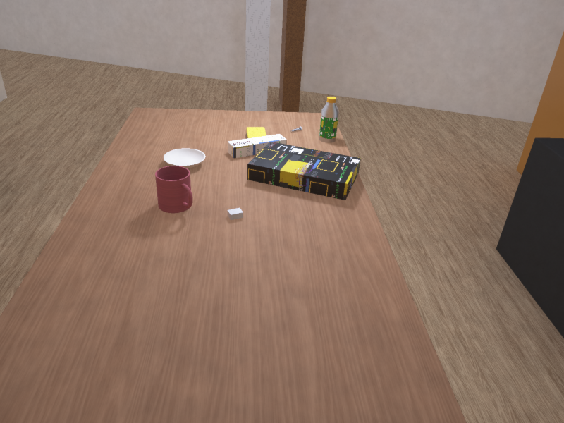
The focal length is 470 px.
Given the mug near (173, 190) and the bowl near (184, 157), the farther one from the lens is the bowl.
From the viewpoint of this photo, the box near (252, 145) is 1.47 meters away.
Along the camera's viewing axis, the point at (296, 176) is 1.28 meters out.
The camera sees the block near (235, 213) at a depth of 1.15 meters.
Between the point at (191, 202) and the point at (302, 153), the one that comes first in depth is the point at (191, 202).
The point at (263, 163) lies at roughly 1.32 meters from the camera.
The actual distance between the point at (329, 105) and the block near (235, 213) is close to 0.60 meters.
The distance of the mug near (173, 190) from the box near (252, 145) is about 0.40 meters.
